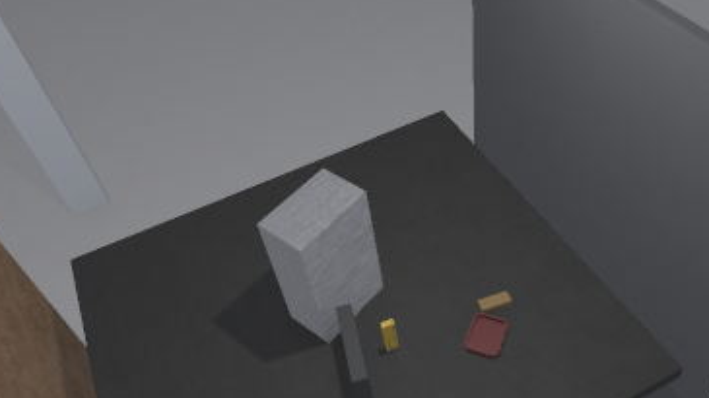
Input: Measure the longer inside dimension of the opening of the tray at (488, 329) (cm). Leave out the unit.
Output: 6
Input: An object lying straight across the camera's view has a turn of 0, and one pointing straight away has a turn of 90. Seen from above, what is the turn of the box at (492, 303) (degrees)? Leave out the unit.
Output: 16
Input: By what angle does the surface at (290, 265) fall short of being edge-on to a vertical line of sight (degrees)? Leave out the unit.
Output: 0
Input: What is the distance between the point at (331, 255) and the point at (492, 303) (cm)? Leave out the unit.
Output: 30
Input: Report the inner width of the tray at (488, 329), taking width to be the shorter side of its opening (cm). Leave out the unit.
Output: 5
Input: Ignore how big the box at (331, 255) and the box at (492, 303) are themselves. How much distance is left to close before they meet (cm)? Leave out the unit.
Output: 17
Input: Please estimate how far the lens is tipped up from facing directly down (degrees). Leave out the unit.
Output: 44
